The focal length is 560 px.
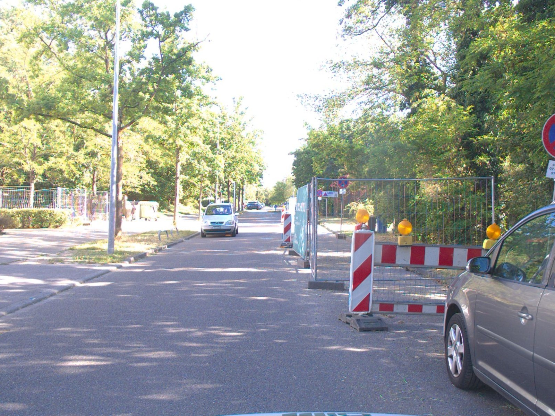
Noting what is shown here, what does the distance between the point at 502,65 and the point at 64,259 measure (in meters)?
11.3

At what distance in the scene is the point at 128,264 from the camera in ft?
49.0

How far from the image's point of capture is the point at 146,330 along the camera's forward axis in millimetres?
6859

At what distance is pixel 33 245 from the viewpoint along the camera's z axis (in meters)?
18.2

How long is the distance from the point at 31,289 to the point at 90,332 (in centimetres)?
389

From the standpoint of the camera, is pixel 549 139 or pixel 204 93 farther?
pixel 204 93

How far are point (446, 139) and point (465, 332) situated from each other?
10440 mm

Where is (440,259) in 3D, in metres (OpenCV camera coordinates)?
(2.21, 0.67, 7.54)

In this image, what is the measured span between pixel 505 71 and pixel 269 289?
18.7 ft

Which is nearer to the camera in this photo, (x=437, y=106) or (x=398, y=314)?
(x=398, y=314)

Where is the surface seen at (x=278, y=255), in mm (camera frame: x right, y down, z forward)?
(38, 1370, 16931)

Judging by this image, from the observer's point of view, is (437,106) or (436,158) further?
(437,106)

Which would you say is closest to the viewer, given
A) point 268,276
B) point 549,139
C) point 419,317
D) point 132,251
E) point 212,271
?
point 549,139

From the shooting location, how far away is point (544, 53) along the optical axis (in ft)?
24.8

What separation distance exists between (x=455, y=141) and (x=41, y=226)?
21.0 m

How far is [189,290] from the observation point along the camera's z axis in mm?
10160

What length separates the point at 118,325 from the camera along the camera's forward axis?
7.24 m

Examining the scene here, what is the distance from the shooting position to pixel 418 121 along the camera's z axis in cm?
1819

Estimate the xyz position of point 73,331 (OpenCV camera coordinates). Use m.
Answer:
(-2.47, 1.43, 6.90)

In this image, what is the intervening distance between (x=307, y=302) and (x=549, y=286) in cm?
565

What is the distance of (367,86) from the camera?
20.9 meters

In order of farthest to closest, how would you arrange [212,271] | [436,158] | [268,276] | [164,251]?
[164,251]
[436,158]
[212,271]
[268,276]

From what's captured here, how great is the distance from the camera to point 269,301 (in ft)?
29.3
